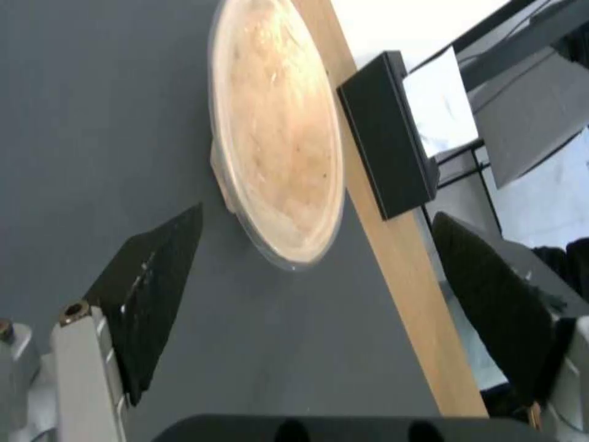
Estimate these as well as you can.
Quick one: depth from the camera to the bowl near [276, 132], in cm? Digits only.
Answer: 29.9
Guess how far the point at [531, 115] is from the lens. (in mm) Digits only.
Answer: 1452
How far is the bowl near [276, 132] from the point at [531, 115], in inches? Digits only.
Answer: 66.7
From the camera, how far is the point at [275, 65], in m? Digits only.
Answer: 0.296
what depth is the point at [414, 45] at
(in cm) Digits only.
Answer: 58.9
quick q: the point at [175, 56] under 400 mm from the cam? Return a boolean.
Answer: True
